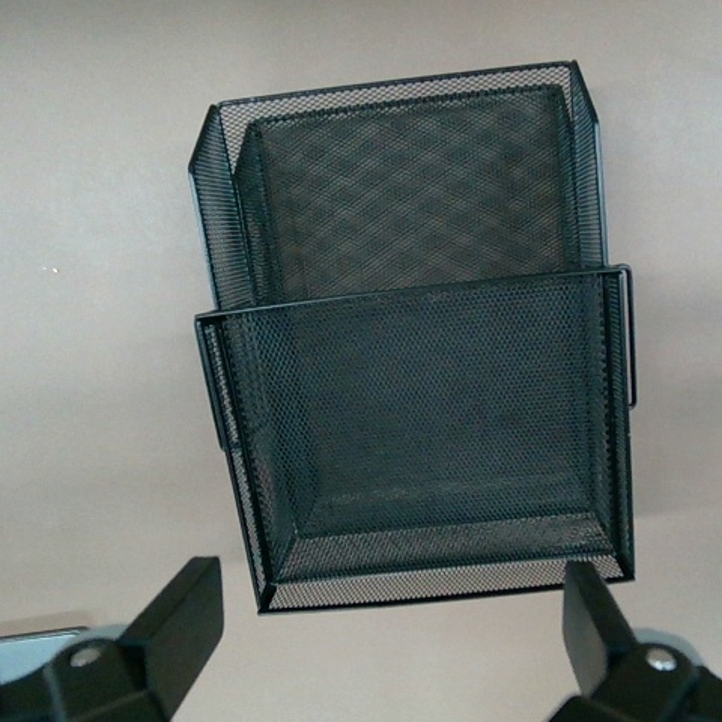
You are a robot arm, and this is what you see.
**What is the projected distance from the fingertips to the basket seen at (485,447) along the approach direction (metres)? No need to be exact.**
0.34 metres

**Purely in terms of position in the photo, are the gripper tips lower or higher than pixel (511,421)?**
lower

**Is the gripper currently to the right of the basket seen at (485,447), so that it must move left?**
no

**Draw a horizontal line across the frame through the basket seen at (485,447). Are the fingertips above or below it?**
below

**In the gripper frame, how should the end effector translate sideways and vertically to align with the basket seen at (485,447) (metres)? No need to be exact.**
right by 0.06 metres; down by 0.05 metres

